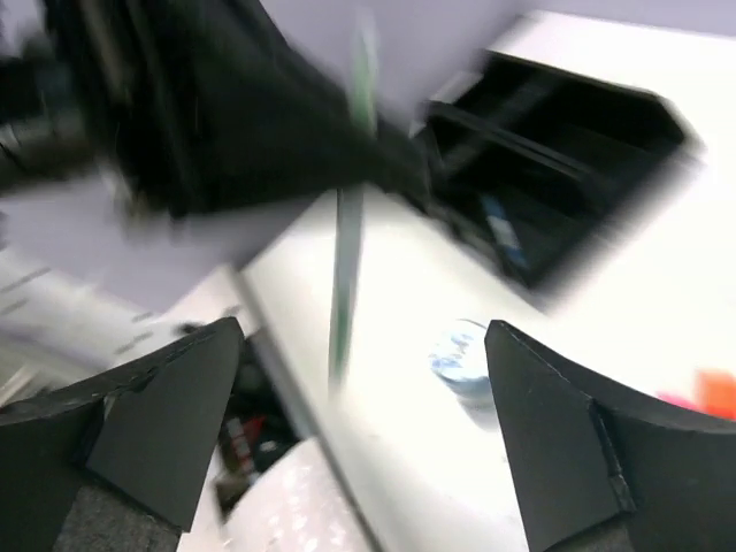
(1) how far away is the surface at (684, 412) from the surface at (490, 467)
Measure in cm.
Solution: Approx. 37.4 centimetres.
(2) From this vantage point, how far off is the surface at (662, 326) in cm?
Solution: Approx. 41.4 centimetres.
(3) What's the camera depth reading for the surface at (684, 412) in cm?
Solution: Approx. 7.9 centimetres.
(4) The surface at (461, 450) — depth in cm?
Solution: Approx. 43.6 centimetres.
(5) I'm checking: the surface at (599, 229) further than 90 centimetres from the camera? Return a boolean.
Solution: False
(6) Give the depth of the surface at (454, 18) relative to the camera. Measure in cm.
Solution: Approx. 77.3 centimetres.
